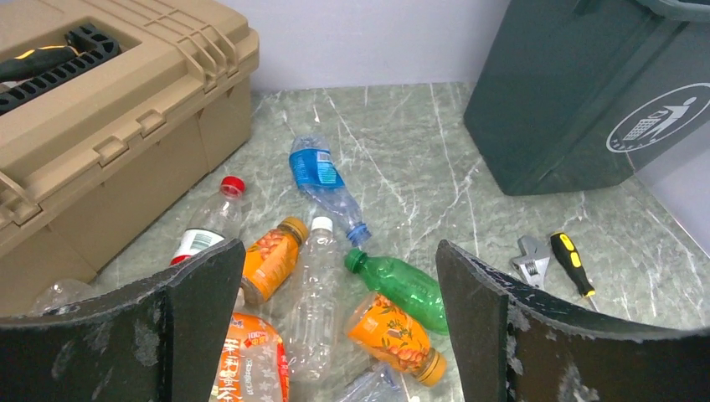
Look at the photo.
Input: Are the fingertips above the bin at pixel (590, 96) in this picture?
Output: Nope.
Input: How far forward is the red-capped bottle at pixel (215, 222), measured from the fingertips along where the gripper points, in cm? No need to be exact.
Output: 19 cm forward.
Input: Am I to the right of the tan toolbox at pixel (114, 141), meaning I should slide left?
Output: yep
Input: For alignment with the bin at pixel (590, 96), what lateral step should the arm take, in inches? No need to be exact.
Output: 11 in right to line up with the bin at pixel (590, 96).
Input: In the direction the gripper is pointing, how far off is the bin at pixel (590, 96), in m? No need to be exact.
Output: 0.30 m.
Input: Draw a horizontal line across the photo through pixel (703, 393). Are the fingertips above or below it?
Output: The fingertips appear above pixel (703, 393) in the photo.
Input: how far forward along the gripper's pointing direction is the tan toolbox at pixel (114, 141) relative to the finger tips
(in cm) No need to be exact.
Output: I'd say 18 cm.
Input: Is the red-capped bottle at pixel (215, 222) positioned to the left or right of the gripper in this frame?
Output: Confirmed: left.
